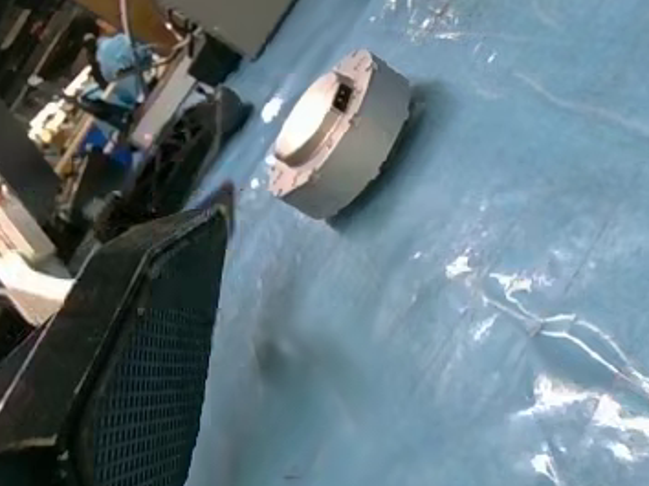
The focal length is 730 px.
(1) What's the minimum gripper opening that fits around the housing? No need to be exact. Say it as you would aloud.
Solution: eighty-two millimetres
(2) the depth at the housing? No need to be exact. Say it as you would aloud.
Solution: three hundred thirty-three millimetres
